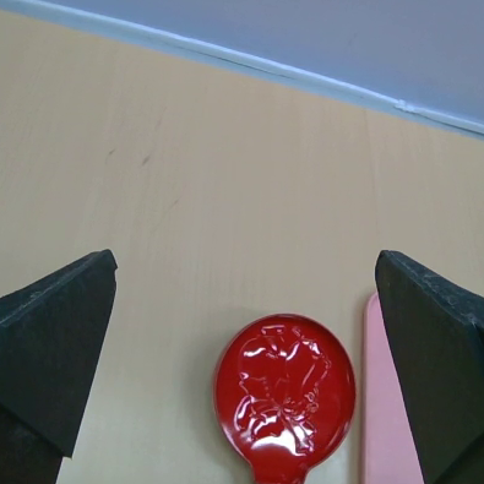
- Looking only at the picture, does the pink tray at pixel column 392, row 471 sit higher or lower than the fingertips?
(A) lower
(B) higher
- (A) lower
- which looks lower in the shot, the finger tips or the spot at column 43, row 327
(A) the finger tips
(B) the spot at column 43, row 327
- (B) the spot at column 43, row 327
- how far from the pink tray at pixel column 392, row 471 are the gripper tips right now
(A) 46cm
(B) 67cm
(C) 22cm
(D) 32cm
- (D) 32cm
